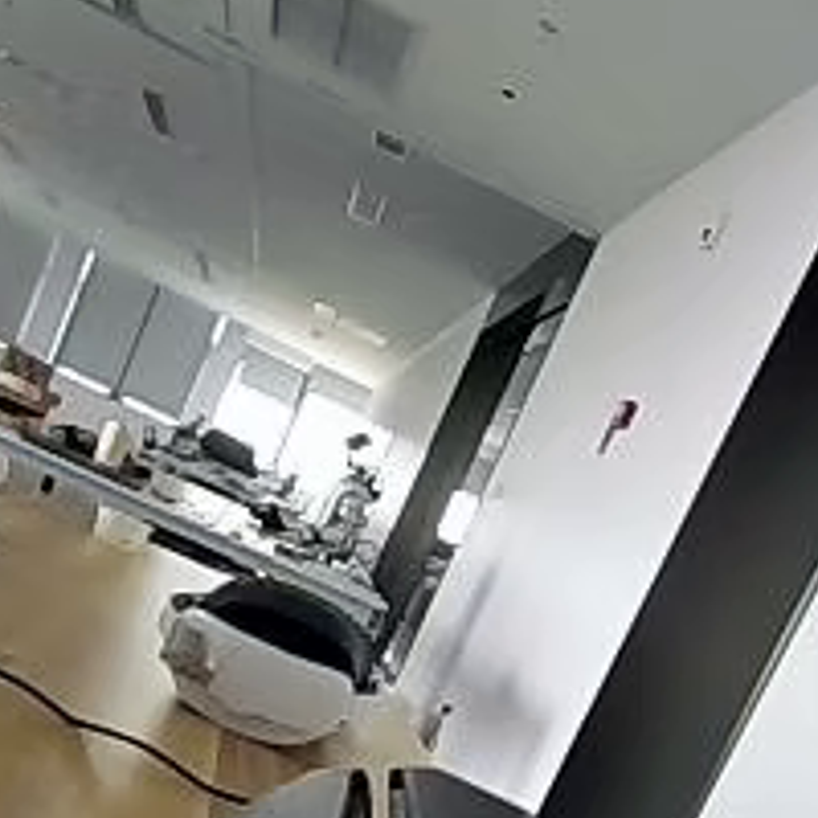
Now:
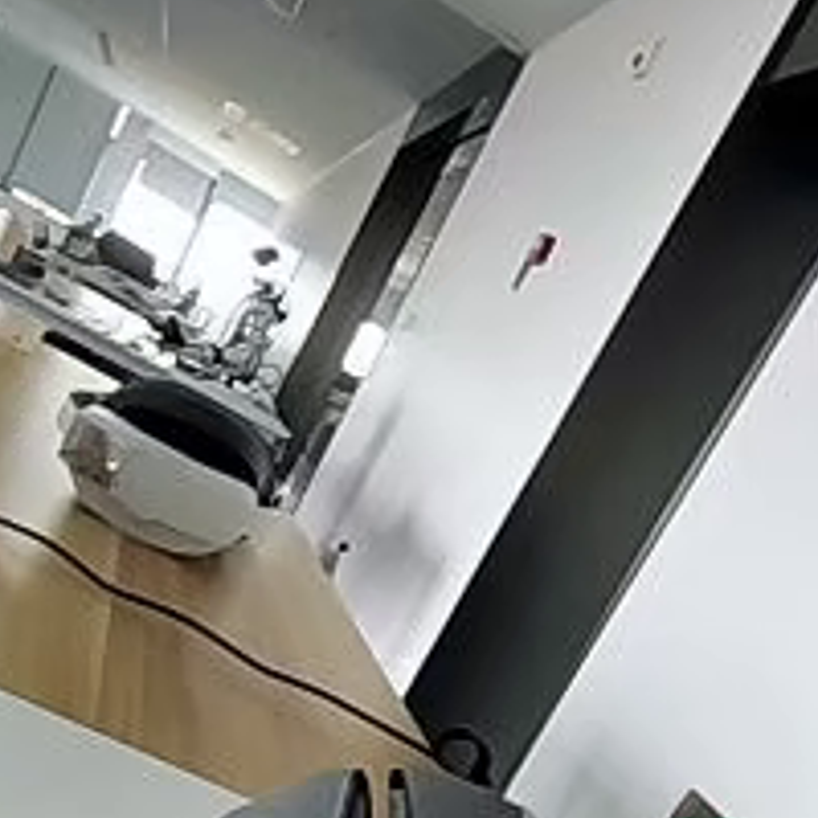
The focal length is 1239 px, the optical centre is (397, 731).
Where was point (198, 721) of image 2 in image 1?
out of view
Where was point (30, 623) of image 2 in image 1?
out of view
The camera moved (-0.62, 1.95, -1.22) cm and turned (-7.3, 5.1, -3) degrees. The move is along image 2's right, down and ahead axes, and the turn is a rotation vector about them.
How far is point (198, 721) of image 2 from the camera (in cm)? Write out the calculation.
In image 1: out of view, so can't triangulate
Depth by eye ≈ 59.6 cm
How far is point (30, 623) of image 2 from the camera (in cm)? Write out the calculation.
In image 1: out of view, so can't triangulate
Depth by eye ≈ 59.4 cm
